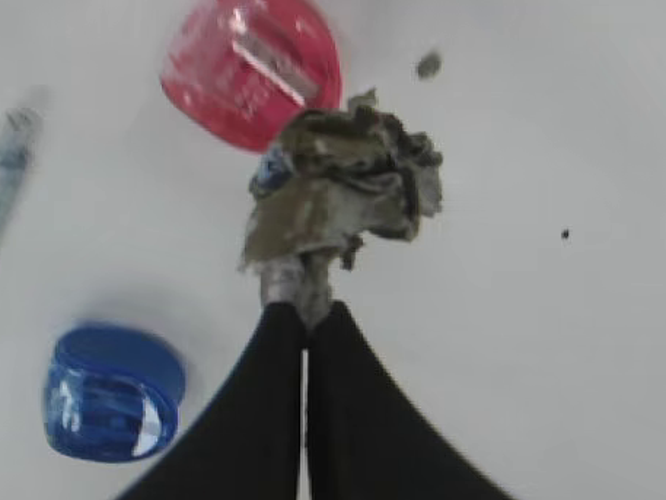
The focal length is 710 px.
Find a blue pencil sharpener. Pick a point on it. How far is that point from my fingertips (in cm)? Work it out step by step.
Where the fingertips would meet: at (300, 322), depth ≈ 12.1 cm
Blue pencil sharpener: at (115, 384), depth ≈ 20.4 cm
Ahead = object depth − fingertip depth = 20.4 − 12.1 = 8.3 cm
Right of the fingertips ≈ -5.3 cm
Down from the fingertips ≈ 3.5 cm
Distance = √(ahead² + right² + down²) = √(8.3² + (-5.3)² + 3.5²) = 10.5 cm
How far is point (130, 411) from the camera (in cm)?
21.0
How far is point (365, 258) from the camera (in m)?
0.207
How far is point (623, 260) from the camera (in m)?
0.207
